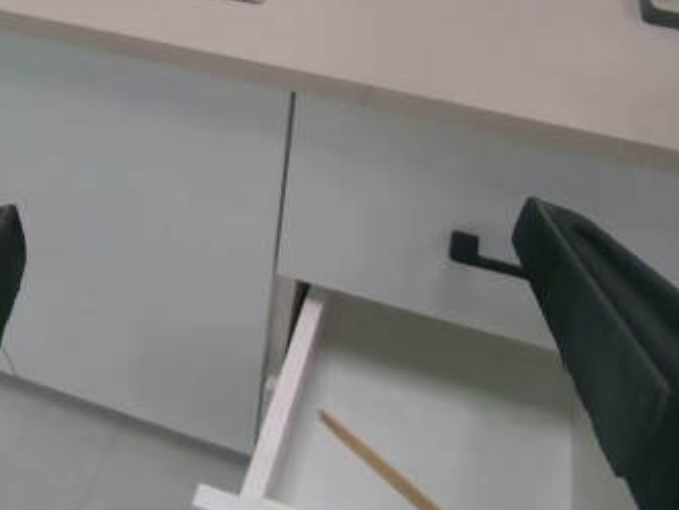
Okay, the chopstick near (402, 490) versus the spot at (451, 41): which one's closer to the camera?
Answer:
The spot at (451, 41)
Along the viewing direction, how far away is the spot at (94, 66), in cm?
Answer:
47 cm
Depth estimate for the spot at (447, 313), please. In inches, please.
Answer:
24 in
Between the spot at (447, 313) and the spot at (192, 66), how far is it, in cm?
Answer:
32 cm
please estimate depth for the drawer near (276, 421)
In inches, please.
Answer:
23 in
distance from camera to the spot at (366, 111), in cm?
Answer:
46 cm
